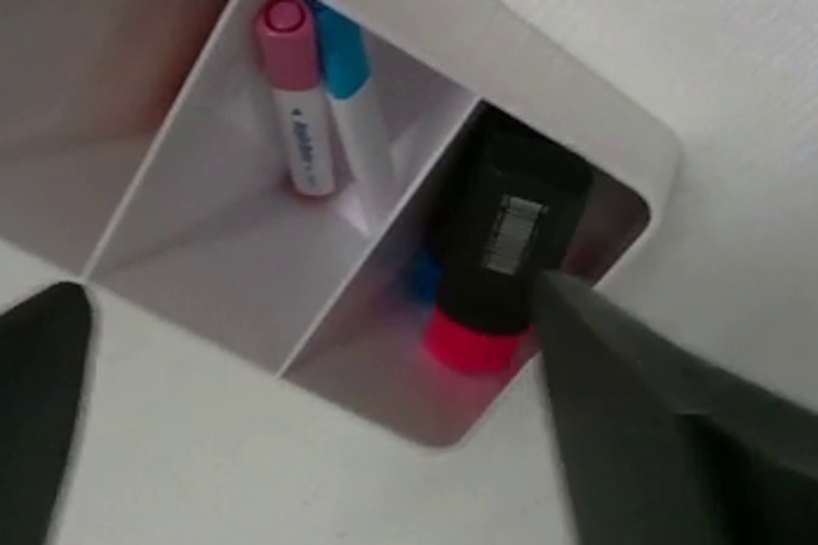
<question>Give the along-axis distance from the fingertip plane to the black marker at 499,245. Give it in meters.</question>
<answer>0.050 meters</answer>
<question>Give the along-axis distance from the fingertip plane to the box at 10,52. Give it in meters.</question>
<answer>0.084 meters</answer>
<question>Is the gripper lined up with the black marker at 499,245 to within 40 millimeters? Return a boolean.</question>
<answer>false</answer>
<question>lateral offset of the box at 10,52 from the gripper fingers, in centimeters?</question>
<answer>left: 7.4 centimeters</answer>
